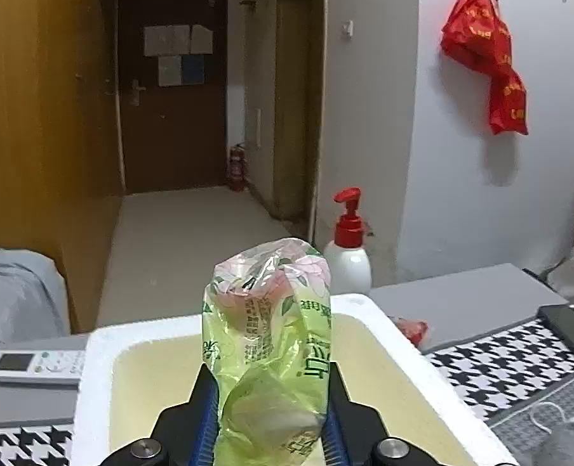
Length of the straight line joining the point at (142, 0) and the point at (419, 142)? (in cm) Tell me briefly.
Approximately 307cm.
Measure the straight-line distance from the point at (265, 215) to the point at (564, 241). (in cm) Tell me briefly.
Close to 223cm.
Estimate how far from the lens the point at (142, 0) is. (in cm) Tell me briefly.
It's roughly 302cm from the lens.
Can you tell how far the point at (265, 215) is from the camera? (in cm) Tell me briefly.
Roughly 316cm from the viewpoint.
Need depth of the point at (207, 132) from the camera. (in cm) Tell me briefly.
I'd say 370cm.
